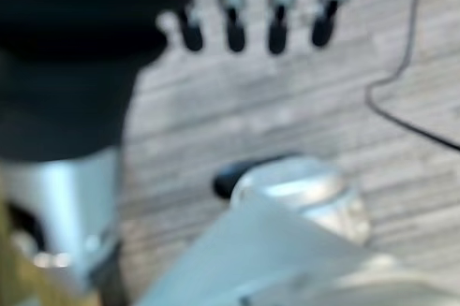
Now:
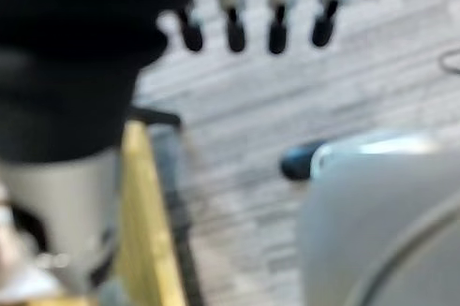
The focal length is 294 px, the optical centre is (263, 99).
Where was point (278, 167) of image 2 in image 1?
[211, 185]
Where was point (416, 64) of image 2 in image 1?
[343, 89]
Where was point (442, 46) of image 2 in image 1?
[367, 74]
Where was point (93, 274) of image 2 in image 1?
on the gripper
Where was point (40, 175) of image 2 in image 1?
on the gripper
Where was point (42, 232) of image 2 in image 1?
on the gripper
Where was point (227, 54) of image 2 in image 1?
[168, 73]
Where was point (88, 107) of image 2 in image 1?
on the gripper
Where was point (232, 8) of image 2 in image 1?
on the gripper
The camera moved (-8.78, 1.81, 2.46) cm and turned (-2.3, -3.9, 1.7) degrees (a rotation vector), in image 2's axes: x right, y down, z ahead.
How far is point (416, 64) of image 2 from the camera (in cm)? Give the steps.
Match in image 1: (343, 89)
Lens distortion: small
With the camera's turn undone = (343, 89) rotated by (2.3, 3.9, -1.7) degrees = (365, 74)
Parallax in x = 365 - 416 = -51 px
Pixels from centre = 365 - 263 = 102 px
Depth = (focal length * move right - pixels from centre * move ahead) / parallax = (294 * (-8.78) - 102 * 2.46) / (-51) = (-2581.32 - 250.92) / (-51) = -2832.24 / (-51) = 55.5 cm
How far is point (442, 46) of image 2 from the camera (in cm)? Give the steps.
Match in image 1: (367, 74)
Lens distortion: small
With the camera's turn undone = (367, 74) rotated by (2.3, 3.9, -1.7) degrees = (390, 58)
Parallax in x = 390 - 442 = -52 px
Pixels from centre = 390 - 263 = 127 px
Depth = (focal length * move right - pixels from centre * move ahead) / parallax = (294 * (-8.78) - 127 * 2.46) / (-52) = (-2581.32 - 312.42) / (-52) = -2893.74 / (-52) = 55.6 cm
